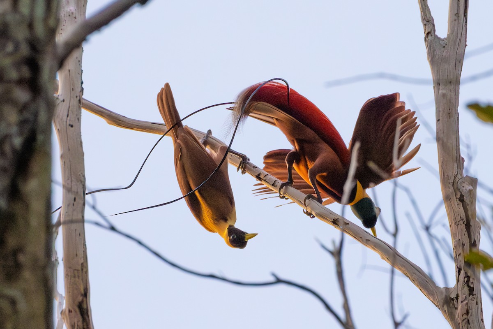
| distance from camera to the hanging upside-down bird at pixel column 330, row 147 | 1.22m |
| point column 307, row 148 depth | 1.23m |
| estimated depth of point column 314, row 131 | 1.22m |
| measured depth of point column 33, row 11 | 0.60m |
